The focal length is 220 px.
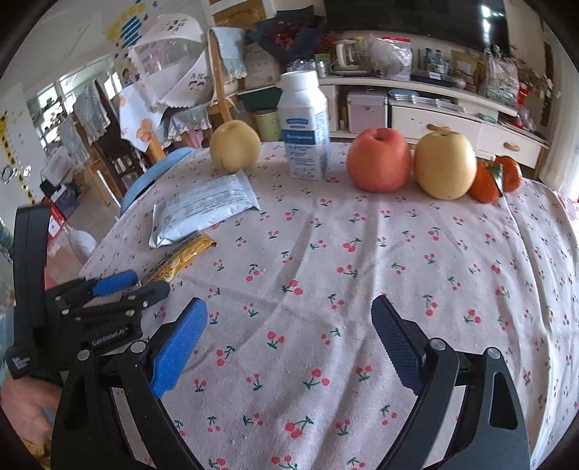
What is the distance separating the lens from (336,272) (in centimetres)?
17.9

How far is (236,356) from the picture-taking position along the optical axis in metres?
0.14

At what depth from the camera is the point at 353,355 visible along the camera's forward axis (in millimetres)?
131

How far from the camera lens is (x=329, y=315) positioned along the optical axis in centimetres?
15.5

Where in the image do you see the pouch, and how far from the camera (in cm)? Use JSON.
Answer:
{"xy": [203, 210], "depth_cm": 23.8}

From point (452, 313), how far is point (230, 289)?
0.609ft

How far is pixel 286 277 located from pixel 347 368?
9.0 centimetres

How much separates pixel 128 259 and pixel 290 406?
262mm

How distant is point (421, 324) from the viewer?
0.13 meters

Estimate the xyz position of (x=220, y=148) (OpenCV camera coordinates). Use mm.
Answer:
(-101, -130, 289)

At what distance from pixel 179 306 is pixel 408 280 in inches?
7.88

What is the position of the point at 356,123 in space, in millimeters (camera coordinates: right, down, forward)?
(355, -633, 1065)

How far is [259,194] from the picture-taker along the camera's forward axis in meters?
0.27

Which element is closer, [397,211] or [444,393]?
[444,393]

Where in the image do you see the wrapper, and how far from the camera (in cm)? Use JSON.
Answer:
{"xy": [185, 255], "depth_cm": 20.5}

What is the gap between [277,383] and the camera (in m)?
0.13

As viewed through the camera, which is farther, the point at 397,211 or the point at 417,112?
the point at 417,112

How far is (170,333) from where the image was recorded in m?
0.08

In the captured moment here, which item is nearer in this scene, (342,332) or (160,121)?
(342,332)
